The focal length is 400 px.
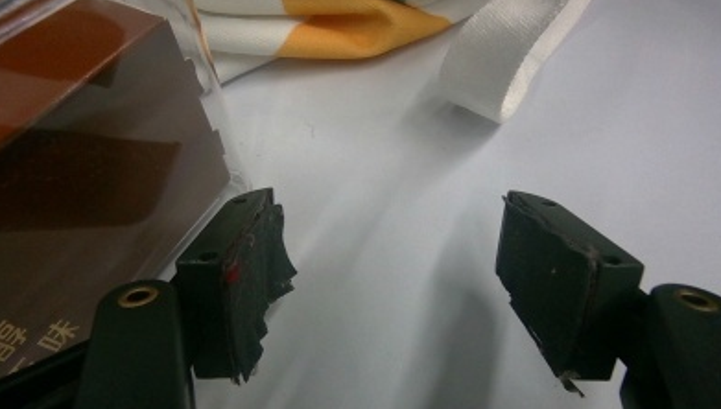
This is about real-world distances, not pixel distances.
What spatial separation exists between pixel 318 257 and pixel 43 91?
7.5 cm

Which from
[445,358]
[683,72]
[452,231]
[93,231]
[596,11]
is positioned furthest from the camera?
[596,11]

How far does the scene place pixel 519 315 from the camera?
0.300ft

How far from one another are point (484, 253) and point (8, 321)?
4.47 inches

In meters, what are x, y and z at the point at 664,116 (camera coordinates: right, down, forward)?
(0.116, -0.034, 0.155)

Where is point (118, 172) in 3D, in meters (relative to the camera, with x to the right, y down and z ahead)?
(-0.051, -0.007, 0.083)

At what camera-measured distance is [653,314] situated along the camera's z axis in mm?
64

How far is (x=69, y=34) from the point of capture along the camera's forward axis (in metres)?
0.074

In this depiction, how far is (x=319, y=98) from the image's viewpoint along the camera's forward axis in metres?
0.156

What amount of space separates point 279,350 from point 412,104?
10.1 centimetres

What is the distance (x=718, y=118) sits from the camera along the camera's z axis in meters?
0.155

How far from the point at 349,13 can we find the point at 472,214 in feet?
0.288

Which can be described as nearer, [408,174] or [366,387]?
[366,387]

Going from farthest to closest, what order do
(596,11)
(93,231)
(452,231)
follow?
(596,11)
(452,231)
(93,231)

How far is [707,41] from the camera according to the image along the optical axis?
0.598 ft

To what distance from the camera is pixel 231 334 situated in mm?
68

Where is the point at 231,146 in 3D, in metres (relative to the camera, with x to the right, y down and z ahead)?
(-0.044, -0.020, 0.136)

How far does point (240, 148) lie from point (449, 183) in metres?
0.073

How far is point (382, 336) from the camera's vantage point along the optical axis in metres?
0.106

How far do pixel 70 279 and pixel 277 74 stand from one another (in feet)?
0.358

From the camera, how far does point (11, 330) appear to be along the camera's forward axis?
0.243 feet

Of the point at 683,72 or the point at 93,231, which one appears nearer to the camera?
the point at 93,231

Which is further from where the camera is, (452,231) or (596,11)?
(596,11)
